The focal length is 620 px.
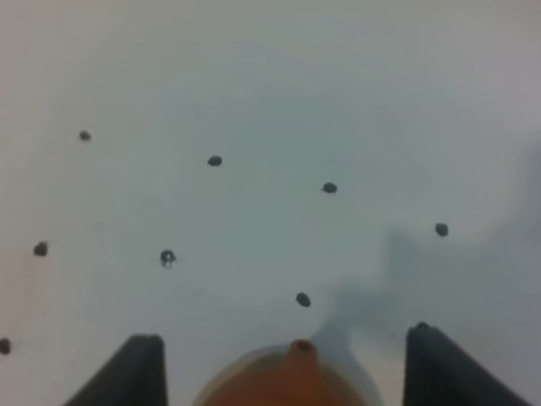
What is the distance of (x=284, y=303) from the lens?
0.363 meters

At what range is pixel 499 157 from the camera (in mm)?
387

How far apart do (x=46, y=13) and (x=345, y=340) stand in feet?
1.058

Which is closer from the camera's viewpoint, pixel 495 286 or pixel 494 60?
pixel 495 286

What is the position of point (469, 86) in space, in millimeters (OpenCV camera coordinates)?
(130, -76, 409)

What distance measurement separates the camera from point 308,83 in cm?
42.1

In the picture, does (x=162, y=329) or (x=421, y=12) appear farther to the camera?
(x=421, y=12)

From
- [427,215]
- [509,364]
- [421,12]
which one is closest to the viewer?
[509,364]

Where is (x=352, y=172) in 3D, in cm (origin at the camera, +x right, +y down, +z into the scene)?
(5.2, -2.0, 39.2)

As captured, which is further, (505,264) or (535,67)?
(535,67)

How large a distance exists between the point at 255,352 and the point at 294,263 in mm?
57

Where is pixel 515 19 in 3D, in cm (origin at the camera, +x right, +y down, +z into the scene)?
(16.6, -12.4, 42.6)

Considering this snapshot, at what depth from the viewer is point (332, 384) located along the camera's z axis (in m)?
0.319

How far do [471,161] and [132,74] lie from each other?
0.775 ft

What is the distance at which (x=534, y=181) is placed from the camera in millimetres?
379

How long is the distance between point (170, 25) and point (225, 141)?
105mm

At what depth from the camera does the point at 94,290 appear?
37.8 centimetres

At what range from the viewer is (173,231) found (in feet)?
1.271

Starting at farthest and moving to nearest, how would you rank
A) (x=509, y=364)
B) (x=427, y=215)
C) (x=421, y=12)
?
1. (x=421, y=12)
2. (x=427, y=215)
3. (x=509, y=364)

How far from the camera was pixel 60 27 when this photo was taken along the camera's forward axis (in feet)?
1.497

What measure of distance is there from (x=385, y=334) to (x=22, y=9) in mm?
352

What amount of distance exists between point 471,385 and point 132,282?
30.7 centimetres

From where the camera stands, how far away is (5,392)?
36.0 cm
